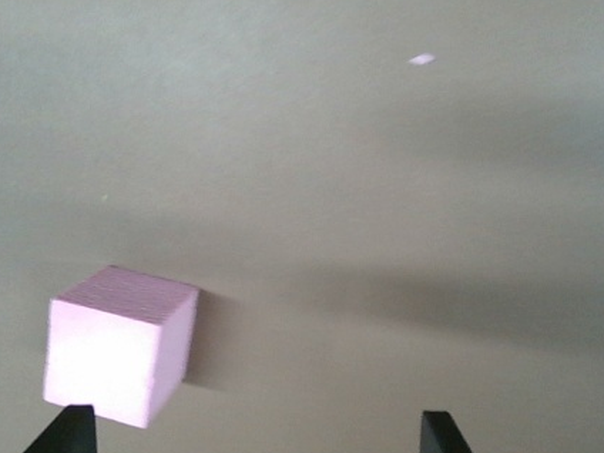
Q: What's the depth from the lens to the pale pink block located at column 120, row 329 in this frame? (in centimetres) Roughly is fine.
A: roughly 28 centimetres
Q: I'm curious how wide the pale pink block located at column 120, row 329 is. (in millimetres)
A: roughly 84 millimetres
